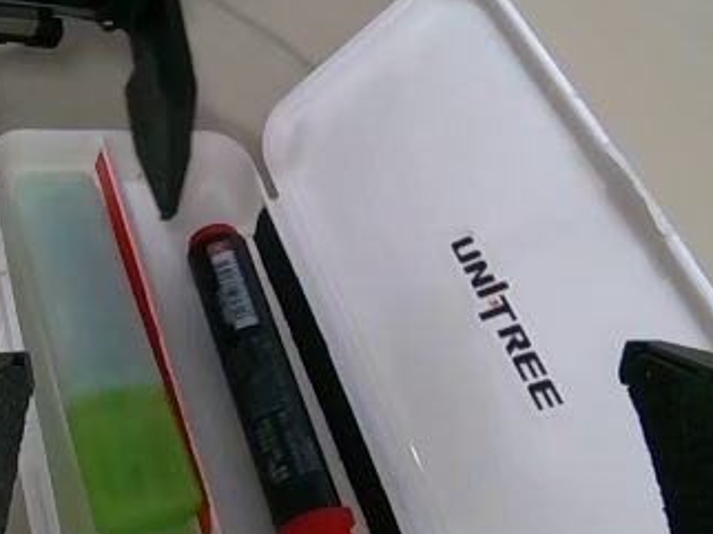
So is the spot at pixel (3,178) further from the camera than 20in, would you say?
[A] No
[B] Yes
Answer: A
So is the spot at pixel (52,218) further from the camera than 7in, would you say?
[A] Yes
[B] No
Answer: A
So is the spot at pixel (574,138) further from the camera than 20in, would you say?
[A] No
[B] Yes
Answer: A
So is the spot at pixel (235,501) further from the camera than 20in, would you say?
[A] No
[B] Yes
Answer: A
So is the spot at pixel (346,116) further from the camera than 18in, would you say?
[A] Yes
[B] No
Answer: B
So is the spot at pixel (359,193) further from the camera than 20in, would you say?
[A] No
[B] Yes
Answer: A
